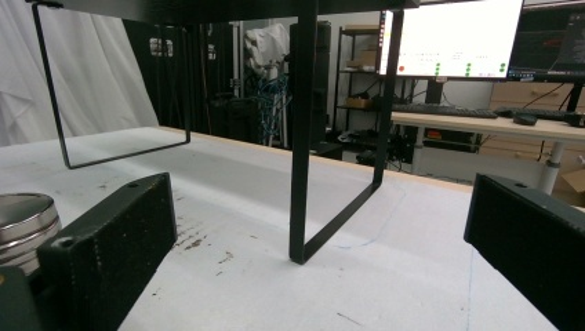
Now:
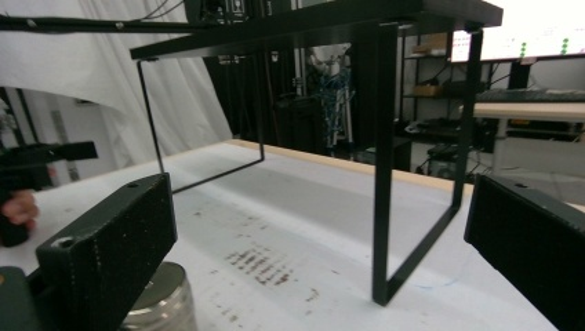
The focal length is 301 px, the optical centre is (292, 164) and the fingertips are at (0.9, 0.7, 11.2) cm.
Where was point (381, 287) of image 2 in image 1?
[298, 247]
